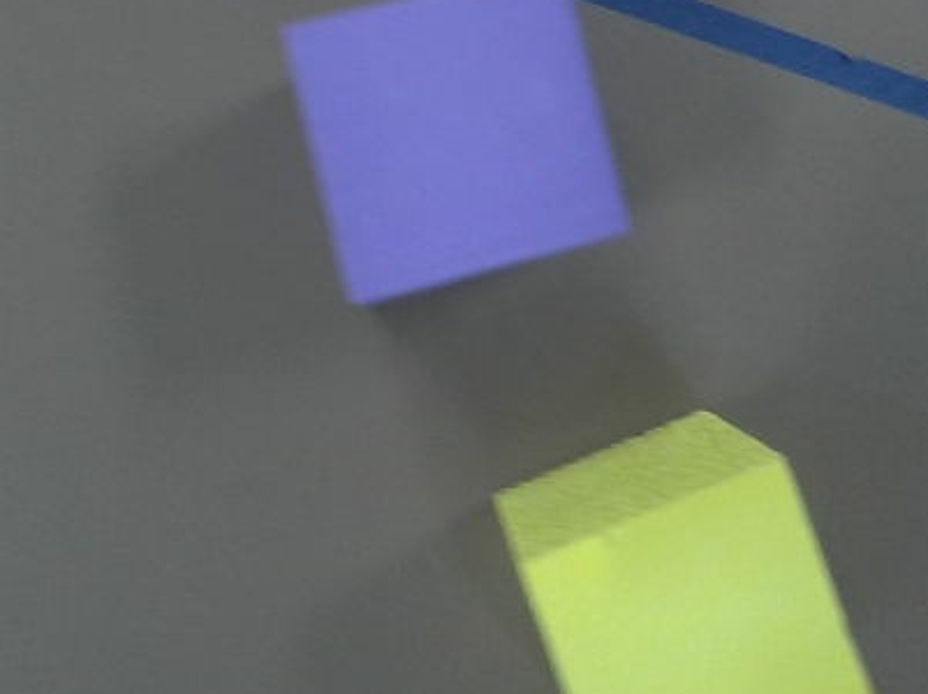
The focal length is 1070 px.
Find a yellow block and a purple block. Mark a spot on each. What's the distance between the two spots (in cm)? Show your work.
Yellow block: at (665, 551), depth ≈ 21.4 cm
Purple block: at (459, 146), depth ≈ 21.3 cm
Offset across the image ≈ 9.1 cm
Depth offset = 21.4 - 21.3 = 0.1 cm
Straight-line distance = √(offset across the image² + depth offset²) = √(9.1² + 0.1²) = 9.1 cm
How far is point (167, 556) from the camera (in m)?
0.277
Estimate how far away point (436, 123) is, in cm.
21.3
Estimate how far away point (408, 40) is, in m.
0.213
